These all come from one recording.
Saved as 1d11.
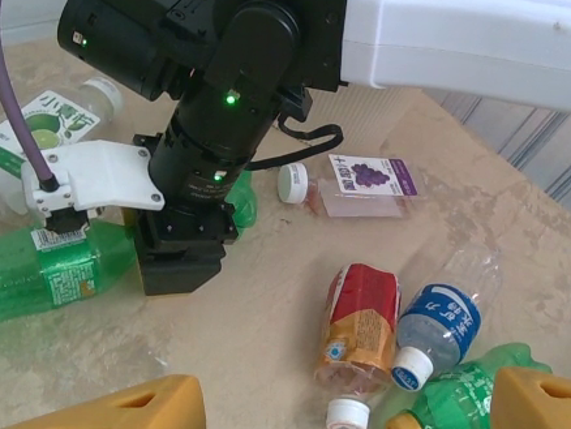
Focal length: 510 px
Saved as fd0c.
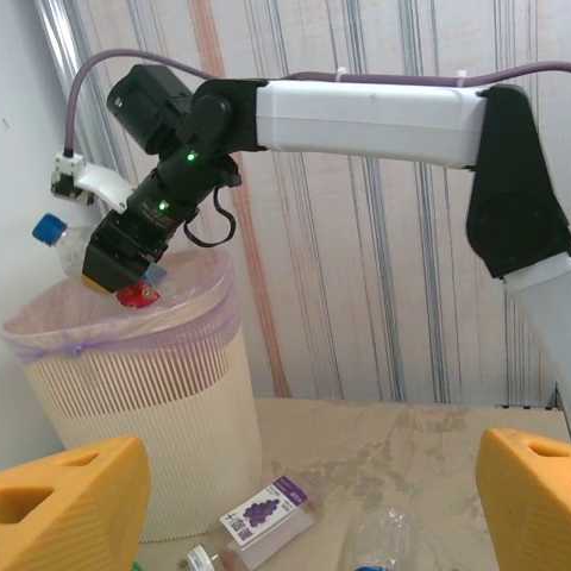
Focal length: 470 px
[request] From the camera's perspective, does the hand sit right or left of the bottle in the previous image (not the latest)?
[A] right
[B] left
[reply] [B]
